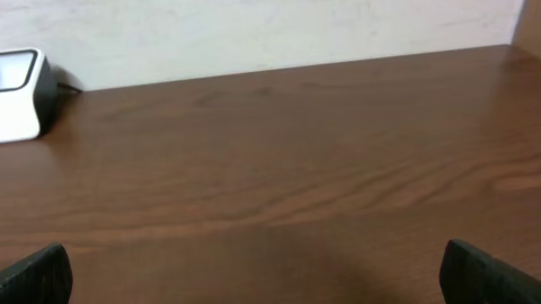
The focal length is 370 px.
- deeper of the spot at 374,273 and the spot at 453,158: The spot at 453,158.
- deeper of the spot at 56,261 and the spot at 280,180: The spot at 280,180.
- deeper of the spot at 118,90 and the spot at 502,217: The spot at 118,90.
- camera range to the spot at 271,199: 35.5 cm.
- dist the spot at 374,273 to the spot at 56,261: 24.7 cm.
